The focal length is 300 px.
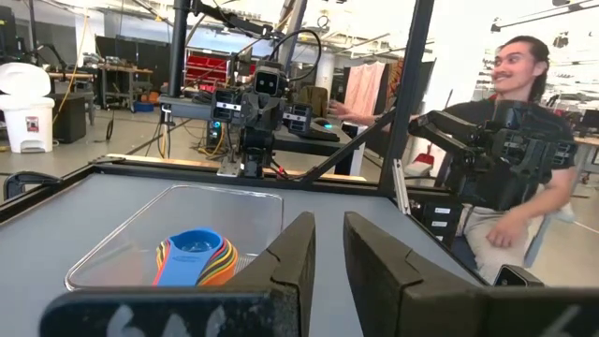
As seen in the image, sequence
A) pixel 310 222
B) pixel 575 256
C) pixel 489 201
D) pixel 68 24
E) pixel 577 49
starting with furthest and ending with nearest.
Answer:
1. pixel 68 24
2. pixel 577 49
3. pixel 575 256
4. pixel 489 201
5. pixel 310 222

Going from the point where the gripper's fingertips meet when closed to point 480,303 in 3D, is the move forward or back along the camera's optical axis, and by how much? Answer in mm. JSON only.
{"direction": "back", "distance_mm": 73}

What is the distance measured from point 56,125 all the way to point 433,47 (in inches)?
206.05

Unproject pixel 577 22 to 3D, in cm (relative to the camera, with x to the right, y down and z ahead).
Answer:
(351.3, -191.1, 385.0)

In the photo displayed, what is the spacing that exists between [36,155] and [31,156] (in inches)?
2.01

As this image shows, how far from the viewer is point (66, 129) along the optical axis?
4.00 meters

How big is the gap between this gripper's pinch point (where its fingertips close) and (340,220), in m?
0.53

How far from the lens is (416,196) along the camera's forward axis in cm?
84.6

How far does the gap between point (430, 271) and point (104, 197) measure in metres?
0.67

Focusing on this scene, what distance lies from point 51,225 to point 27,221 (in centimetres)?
3.7

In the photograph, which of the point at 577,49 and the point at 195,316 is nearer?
the point at 195,316

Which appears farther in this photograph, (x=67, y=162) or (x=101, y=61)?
(x=101, y=61)

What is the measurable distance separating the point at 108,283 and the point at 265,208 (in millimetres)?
329

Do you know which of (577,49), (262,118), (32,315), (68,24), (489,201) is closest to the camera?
(32,315)

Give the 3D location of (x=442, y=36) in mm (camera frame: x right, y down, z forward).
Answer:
(1944, -1893, 4178)

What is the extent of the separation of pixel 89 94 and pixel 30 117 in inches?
45.96

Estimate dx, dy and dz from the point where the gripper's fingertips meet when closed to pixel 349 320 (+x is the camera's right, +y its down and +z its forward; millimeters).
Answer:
(46, 156, 247)

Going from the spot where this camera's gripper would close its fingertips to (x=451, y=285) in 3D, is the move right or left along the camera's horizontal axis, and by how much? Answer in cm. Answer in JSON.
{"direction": "right", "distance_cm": 1.8}

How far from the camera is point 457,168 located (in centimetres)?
88.2

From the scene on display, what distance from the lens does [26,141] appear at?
3504mm

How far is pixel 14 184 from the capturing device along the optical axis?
0.54 metres

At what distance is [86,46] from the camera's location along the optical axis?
464.0 centimetres

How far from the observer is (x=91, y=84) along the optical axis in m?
4.70

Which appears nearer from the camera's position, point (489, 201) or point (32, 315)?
point (32, 315)

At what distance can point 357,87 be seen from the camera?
174.27 inches

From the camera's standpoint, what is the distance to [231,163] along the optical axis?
81.6 centimetres

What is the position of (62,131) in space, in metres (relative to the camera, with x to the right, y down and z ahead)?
(-3.194, -0.545, 3.996)
